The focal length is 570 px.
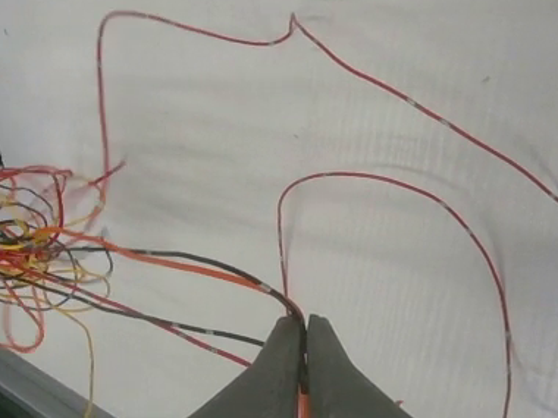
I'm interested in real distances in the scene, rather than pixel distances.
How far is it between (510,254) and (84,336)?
330mm

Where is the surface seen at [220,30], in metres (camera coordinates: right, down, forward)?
(-0.031, -0.097, 0.326)

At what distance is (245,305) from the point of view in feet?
1.080

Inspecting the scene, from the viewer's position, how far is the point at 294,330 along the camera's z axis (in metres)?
0.126

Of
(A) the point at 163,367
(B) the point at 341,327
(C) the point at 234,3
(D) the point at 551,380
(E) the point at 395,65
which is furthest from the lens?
(A) the point at 163,367

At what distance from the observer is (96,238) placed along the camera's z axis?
41.5 centimetres

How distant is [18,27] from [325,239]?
31.4cm

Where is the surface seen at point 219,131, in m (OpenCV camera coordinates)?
(-0.033, -0.043, 0.332)

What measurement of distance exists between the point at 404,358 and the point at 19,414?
0.385 meters

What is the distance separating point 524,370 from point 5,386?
471 millimetres

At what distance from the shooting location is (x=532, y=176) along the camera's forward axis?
227 mm

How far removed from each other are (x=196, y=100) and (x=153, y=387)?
19.7 centimetres

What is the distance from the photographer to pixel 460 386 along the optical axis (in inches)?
9.85

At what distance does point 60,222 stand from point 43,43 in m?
0.130

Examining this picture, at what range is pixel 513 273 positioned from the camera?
0.233m

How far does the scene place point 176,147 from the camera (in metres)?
0.355

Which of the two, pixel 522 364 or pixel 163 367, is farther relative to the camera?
pixel 163 367

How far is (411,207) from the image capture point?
10.26 inches

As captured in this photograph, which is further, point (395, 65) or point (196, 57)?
point (196, 57)

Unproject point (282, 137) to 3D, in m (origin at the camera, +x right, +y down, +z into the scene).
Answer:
(0.002, -0.037, 0.304)

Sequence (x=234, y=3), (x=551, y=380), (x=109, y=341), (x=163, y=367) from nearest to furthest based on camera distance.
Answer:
1. (x=551, y=380)
2. (x=234, y=3)
3. (x=163, y=367)
4. (x=109, y=341)

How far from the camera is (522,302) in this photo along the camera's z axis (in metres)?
0.232

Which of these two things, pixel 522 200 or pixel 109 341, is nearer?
pixel 522 200
